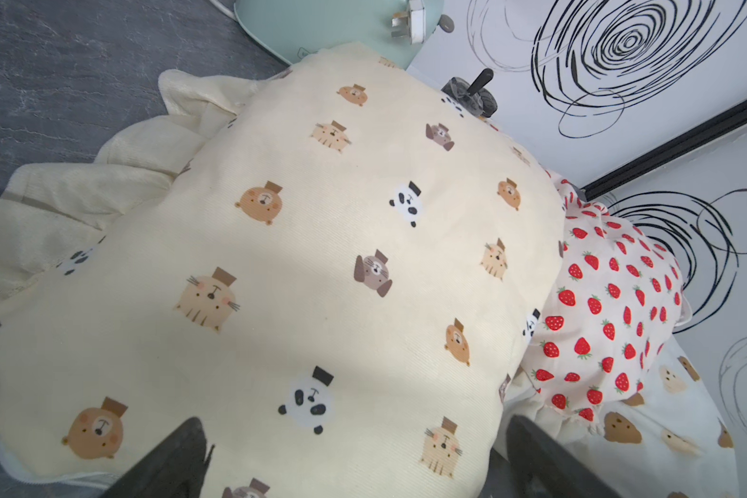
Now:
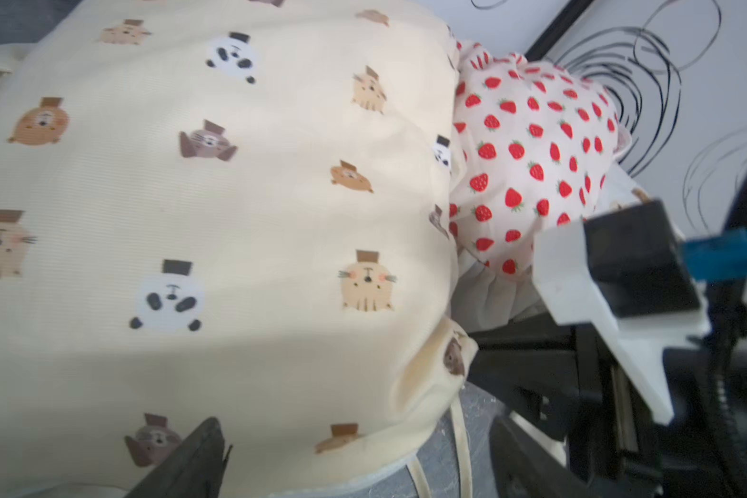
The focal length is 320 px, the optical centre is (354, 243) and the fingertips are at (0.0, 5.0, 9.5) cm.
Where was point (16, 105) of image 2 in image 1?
[245, 172]
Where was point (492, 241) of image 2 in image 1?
[552, 375]
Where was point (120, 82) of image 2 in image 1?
[326, 192]
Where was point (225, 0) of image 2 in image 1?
[409, 132]
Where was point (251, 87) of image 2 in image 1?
[413, 231]
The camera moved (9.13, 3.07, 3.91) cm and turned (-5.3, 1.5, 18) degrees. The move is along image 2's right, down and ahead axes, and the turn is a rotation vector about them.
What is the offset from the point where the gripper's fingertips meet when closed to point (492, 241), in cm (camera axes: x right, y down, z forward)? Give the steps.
In image 1: (552, 375)
Lens distortion: small
With the camera's turn undone = (552, 375) rotated by (5.3, -1.5, -18) degrees = (561, 277)
Disparity in x = 561 - 492 = 69 px
Pixels from centre = 561 - 354 = 207 px
Depth = (focal length · move right - pixels from centre · move ahead) / disparity = (320 · 9.13 - 207 · 3.91) / 69 = (2921.6 - 809.37) / 69 = 2112.23 / 69 = 30.6 cm
Right of the camera = (x - centre x) · depth / focal length = (492 - 354) · 30.6 / 320 = 13.2 cm
Down from the camera = (y - centre y) · depth / focal length = (241 - 243) · 30.6 / 320 = -0.2 cm
Offset = (right, down, depth) - fingertips = (13.2, -0.2, 30.6) - (0.0, 5.0, 9.5) = (13.2, -5.2, 21.1) cm
Would closing now pinch that exact spot? no
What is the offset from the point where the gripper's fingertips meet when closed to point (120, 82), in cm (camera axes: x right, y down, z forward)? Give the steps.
In image 1: (326, 192)
Lens distortion: small
With the camera's turn undone = (326, 192) rotated by (5.3, -1.5, -18) degrees = (298, 174)
Disparity in x = 298 - 120 = 178 px
Pixels from centre = 298 - 354 = -56 px
Depth = (focal length · move right - pixels from centre · move ahead) / disparity = (320 · 9.13 - (-56) · 3.91) / 178 = (2921.6 - (-218.96)) / 178 = 3140.56 / 178 = 17.6 cm
Right of the camera ≈ -12.9 cm
Down from the camera ≈ -8.3 cm
Offset = (right, down, depth) - fingertips = (-12.9, -8.3, 17.6) - (0.0, 5.0, 9.5) = (-12.9, -13.3, 8.1) cm
Would closing now pinch that exact spot? no
